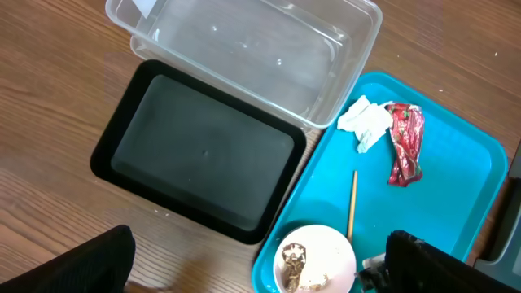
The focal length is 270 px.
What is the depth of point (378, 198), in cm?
43.4
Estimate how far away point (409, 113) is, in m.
0.421
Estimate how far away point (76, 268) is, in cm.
6.7
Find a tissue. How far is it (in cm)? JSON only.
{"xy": [364, 122], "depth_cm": 41.2}
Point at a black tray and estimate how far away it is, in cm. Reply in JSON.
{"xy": [195, 155], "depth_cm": 41.2}
